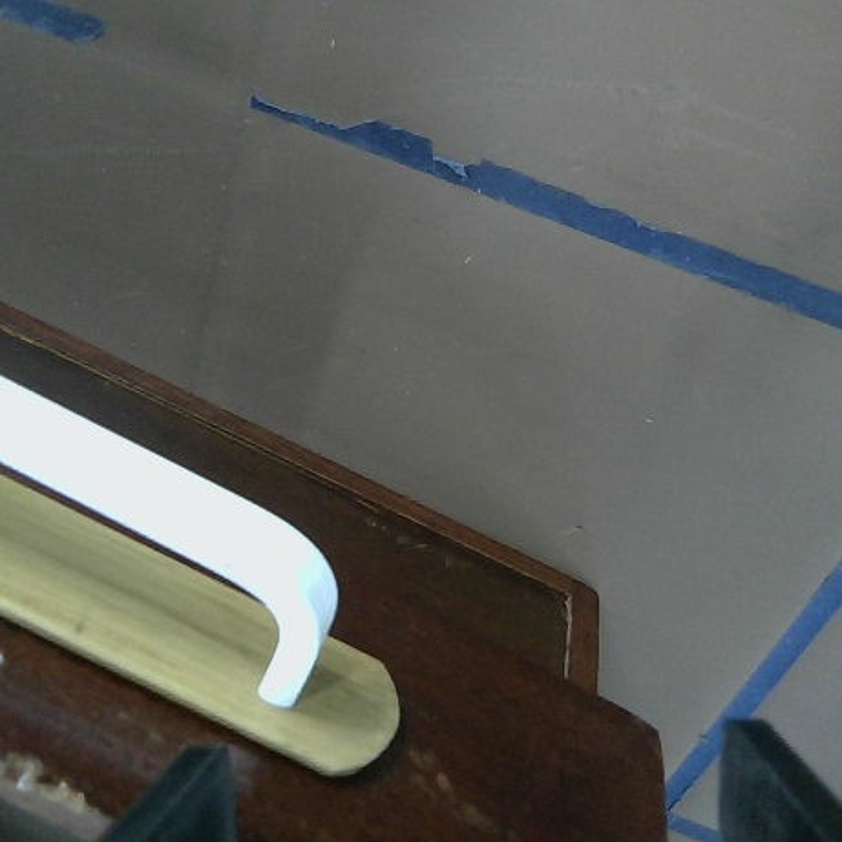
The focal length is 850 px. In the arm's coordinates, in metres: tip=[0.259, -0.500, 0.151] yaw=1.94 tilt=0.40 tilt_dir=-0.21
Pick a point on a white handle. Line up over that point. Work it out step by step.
White handle: at (11, 424)
Spot straight below the gripper: (531, 412)
Gap right in the image: about -0.076 m
Gap up in the image: about 0.063 m
Image right, in the arm's axes = (cos(yaw), sin(yaw)) = (cos(1.94), sin(1.94)) = (-0.361, 0.933)
Image up, in the arm's axes = (-sin(yaw), cos(yaw)) = (-0.933, -0.361)
Move = gap right * image right + gap up * image up = -0.076 * (-0.361, 0.933) + 0.063 * (-0.933, -0.361) = (-0.031, -0.094) m
Goal = tip + move = (0.259, -0.500) + (-0.031, -0.094) = (0.228, -0.594) m
Distance to move = sqrt((-0.031)^2 + (-0.094)^2) = 0.099 m
Lined up already (within 0.02 m)? 0.099 >= 0.02, so no
